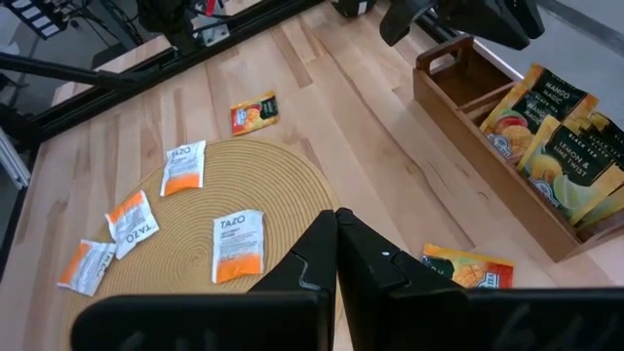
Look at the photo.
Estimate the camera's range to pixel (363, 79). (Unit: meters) 0.460 meters or so.
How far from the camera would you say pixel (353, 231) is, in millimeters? It's roughly 87 millimeters from the lens.
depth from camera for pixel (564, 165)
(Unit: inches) It's roughly 9.4 inches from the lens.
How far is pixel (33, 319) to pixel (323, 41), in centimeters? Roughly 57.1 centimeters in a straight line.
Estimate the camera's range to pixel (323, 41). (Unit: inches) I'd say 21.1 inches.
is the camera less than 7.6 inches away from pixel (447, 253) no
